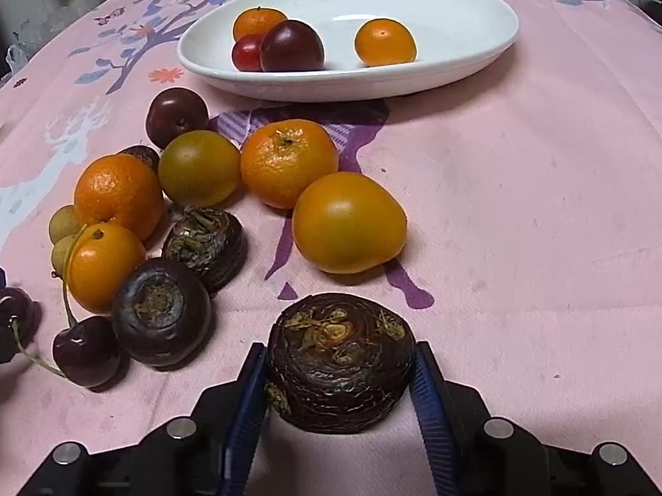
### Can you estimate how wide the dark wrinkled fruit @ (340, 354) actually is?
0.041 m

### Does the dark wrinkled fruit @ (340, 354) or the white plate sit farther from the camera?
the white plate

